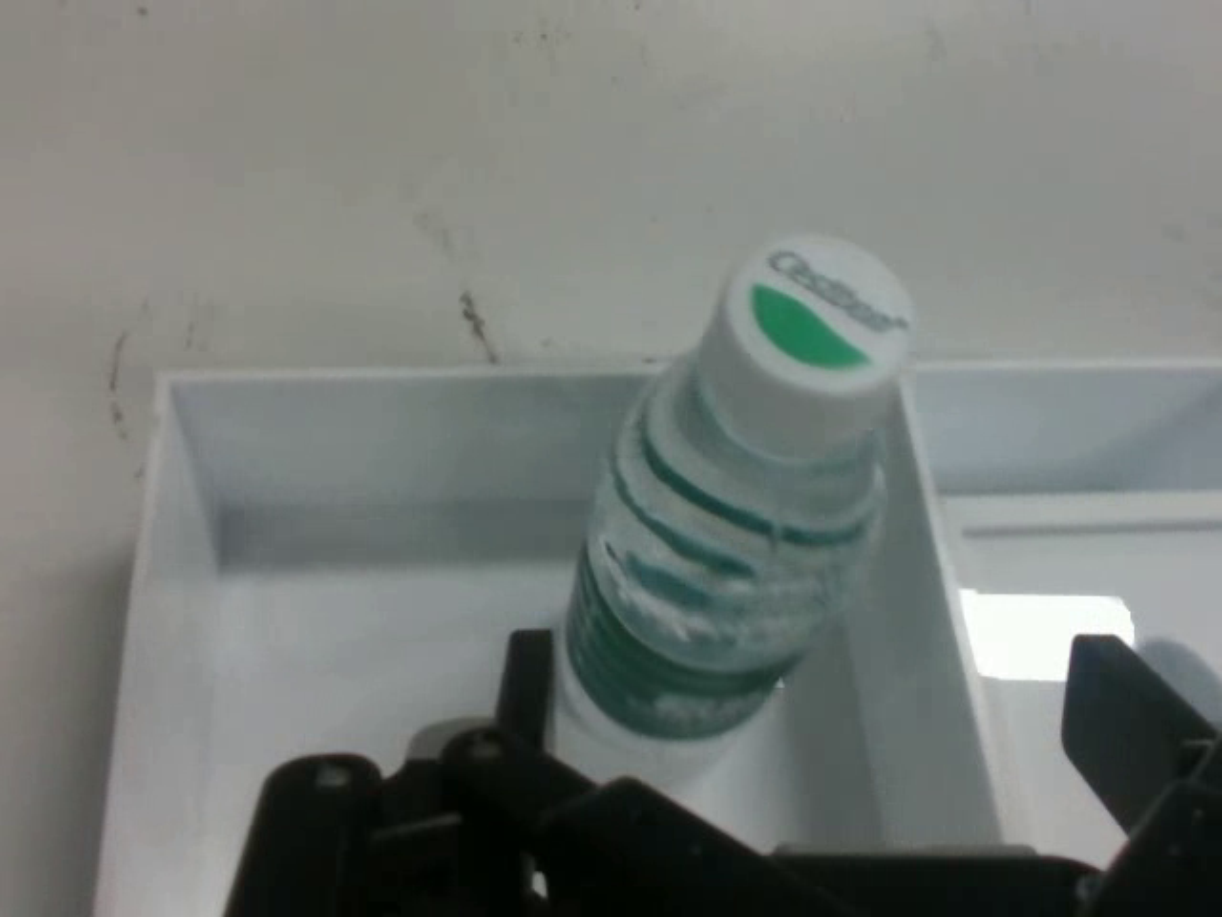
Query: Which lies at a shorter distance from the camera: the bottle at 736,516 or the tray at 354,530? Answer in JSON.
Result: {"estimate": "bottle"}
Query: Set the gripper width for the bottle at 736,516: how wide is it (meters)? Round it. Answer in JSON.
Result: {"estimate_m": 0.06}
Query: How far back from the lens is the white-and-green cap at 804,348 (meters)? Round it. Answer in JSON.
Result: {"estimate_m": 0.20}
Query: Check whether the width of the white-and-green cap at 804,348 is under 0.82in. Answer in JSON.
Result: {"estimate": false}
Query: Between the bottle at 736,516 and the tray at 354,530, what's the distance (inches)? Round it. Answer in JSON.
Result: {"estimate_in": 7}
